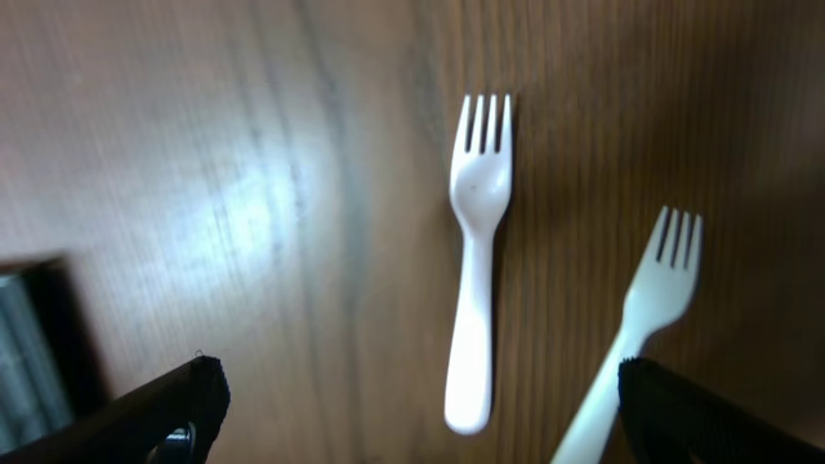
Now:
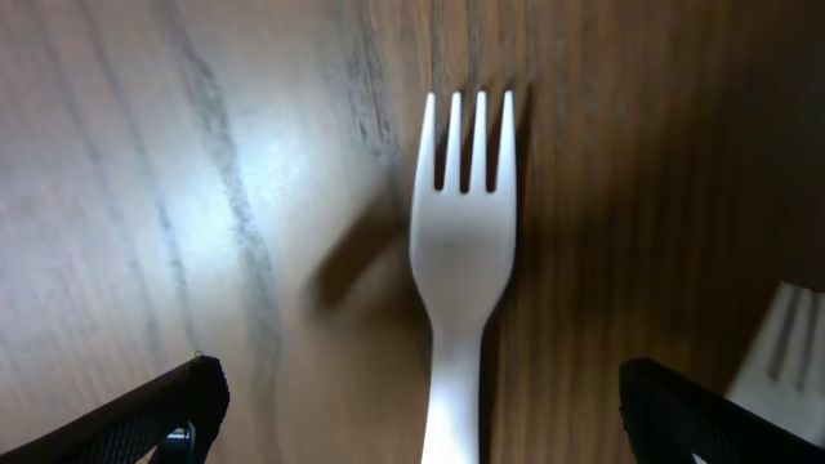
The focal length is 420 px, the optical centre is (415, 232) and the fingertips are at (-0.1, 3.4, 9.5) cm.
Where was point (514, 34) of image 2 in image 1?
[508, 66]
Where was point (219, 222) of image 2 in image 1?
[331, 177]
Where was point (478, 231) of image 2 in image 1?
[490, 176]
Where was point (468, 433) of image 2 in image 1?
[484, 294]
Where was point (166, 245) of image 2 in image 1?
[294, 191]
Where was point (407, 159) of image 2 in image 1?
[449, 137]
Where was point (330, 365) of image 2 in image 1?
[395, 272]
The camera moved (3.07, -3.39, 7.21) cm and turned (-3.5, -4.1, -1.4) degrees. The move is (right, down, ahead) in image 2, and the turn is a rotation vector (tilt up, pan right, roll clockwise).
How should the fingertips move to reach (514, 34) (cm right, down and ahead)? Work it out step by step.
Match in image 1: (508, 66)
Lens distortion: small
With the camera's turn undone = (508, 66) rotated by (3.5, 4.1, 1.4) degrees = (548, 35)
Parallax in x = 548 - 514 = 34 px
Pixels from centre = 548 - 415 = 133 px
Depth = (focal length * move right - pixels from centre * move ahead) / parallax = (420 * 3.07 - 133 * 7.21) / 34 = (1289.4 - 958.93) / 34 = 330.47 / 34 = 9.7 cm
Right of the camera = (x - centre x) * depth / focal length = (514 - 415) * 9.7 / 420 = 2.3 cm
Down from the camera = (y - centre y) * depth / focal length = (34 - 232) * 9.7 / 420 = -4.6 cm
From the fingertips = (right, down, depth) - fingertips = (2.3, -4.6, 9.7) - (-0.1, 3.4, 9.5) = (2.4, -8.0, 0.2) cm
Would the fingertips close on that exact spot? no
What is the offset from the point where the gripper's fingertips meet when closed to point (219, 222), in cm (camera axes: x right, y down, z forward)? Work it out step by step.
Match in image 1: (331, 177)
Lens distortion: small
With the camera's turn undone = (331, 177) rotated by (3.5, 4.1, 1.4) degrees = (363, 150)
Parallax in x = 363 - 219 = 144 px
Pixels from centre = 363 - 415 = -52 px
Depth = (focal length * move right - pixels from centre * move ahead) / parallax = (420 * 3.07 - (-52) * 7.21) / 144 = (1289.4 - (-374.92)) / 144 = 1664.32 / 144 = 11.6 cm
Right of the camera = (x - centre x) * depth / focal length = (219 - 415) * 11.6 / 420 = -5.4 cm
Down from the camera = (y - centre y) * depth / focal length = (222 - 232) * 11.6 / 420 = -0.3 cm
From the fingertips = (right, down, depth) - fingertips = (-5.4, -0.3, 11.6) - (-0.1, 3.4, 9.5) = (-5.3, -3.7, 2.1) cm
Would the fingertips close on that exact spot? no
